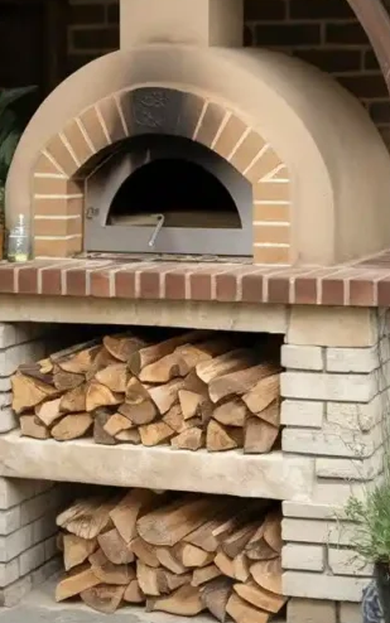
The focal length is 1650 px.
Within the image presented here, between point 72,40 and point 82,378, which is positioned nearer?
point 82,378

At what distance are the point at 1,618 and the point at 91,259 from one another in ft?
4.29

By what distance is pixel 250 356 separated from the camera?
5987 mm

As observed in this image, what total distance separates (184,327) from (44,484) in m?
0.97

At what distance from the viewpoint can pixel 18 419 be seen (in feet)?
19.8

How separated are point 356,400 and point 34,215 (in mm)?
1392

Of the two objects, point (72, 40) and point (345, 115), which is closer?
point (345, 115)

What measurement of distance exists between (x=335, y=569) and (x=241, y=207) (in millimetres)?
1285

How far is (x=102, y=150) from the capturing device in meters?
5.93

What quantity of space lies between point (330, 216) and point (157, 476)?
1.08 m

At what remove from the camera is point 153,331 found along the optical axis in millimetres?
6388

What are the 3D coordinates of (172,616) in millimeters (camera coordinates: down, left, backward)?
(1078, 81, -5944)

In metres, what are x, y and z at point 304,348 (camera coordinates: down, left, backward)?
(0.12, -0.37, -5.54)

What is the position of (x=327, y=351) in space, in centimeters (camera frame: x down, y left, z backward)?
(13, -44, -552)

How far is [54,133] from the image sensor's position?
5.93 meters

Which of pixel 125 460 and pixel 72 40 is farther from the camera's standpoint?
pixel 72 40

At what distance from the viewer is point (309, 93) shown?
605cm

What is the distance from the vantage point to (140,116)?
582 cm

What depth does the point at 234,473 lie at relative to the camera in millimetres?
5677

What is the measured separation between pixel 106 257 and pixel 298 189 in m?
0.80

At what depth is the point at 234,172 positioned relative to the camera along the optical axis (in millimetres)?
5845
